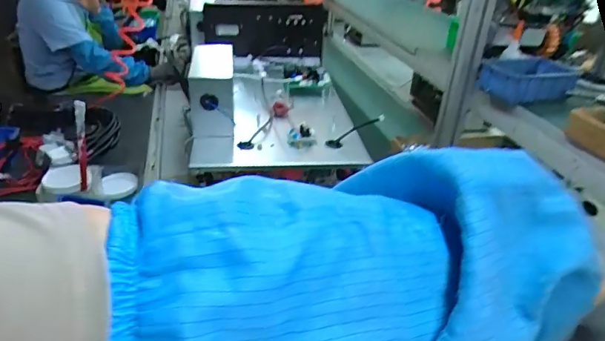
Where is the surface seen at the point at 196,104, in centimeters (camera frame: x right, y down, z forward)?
(-18.9, -11.6, 80.2)

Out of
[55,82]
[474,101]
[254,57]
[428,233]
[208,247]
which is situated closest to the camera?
[208,247]

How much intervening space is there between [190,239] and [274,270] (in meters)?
0.036

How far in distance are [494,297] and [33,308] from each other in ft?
0.632

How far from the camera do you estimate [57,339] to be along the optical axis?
0.510 feet

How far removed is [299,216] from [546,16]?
2.906 ft

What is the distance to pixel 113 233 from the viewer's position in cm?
17.8

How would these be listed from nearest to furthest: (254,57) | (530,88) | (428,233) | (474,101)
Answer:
(428,233) → (530,88) → (474,101) → (254,57)

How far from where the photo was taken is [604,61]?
0.964 meters

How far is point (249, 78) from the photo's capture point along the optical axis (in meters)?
0.989

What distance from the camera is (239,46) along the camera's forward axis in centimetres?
120.8

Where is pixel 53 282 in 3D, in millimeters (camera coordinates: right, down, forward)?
(-88, 40, 159)

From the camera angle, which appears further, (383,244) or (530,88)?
(530,88)

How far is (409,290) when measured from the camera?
216 millimetres

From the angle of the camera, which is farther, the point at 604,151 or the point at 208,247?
the point at 604,151

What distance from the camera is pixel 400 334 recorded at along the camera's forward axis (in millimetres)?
212

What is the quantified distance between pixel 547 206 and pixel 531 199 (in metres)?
0.011

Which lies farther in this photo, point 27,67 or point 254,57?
point 27,67

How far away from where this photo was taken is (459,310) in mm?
212

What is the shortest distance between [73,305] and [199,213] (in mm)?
55

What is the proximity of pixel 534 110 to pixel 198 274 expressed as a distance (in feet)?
2.455

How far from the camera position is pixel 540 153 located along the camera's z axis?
0.741 metres

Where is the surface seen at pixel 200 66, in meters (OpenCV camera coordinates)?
(-0.237, -0.242, 1.050)
